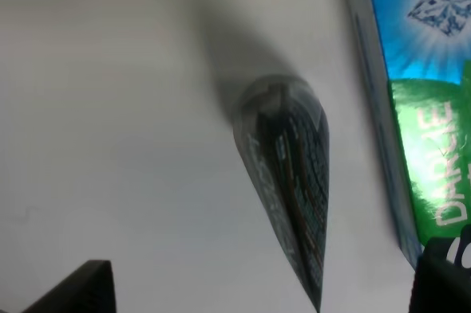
the tube near (291, 179) depth value:
16 cm
gripper advance needed to reach the box near (431, 99):
12 cm
the tube near (291, 179) alignment move from the tool axis:
Right by 1 cm, then up by 1 cm
the box near (431, 99) vert. offset from the tool axis, wrist cam:
Up by 2 cm
sideways move to the box near (431, 99):
Right by 8 cm
